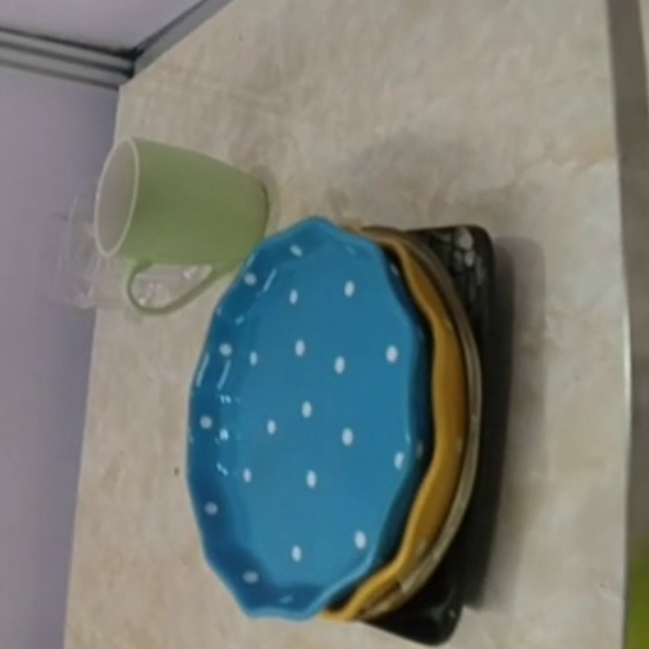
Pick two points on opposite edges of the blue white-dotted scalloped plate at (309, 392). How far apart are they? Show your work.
Real span ≈ 18.9 cm
Opposite edges: (303, 618), (316, 219)
Span in pixels = √((316 - 303)² + (618 - 219)²) = 399 px
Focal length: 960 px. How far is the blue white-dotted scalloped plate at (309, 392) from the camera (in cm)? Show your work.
Distance = focal length · real span / span in pixels = 960 · 18.9 / 399 = 45.5 cm
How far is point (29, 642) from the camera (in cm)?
96.3
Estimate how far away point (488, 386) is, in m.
0.433
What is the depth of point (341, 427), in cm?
44.4
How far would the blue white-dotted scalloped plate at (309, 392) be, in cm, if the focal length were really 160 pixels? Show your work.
Distance = focal length · real span / span in pixels = 160 · 18.9 / 399 = 7.6 cm
